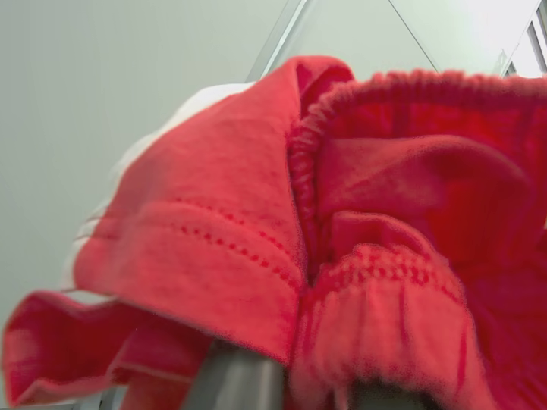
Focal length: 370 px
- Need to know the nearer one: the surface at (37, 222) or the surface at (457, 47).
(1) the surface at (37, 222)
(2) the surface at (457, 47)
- (1) the surface at (37, 222)
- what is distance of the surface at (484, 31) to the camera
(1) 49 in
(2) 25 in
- (1) 49 in
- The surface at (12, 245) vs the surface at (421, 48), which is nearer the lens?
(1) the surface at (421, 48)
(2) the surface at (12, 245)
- (2) the surface at (12, 245)
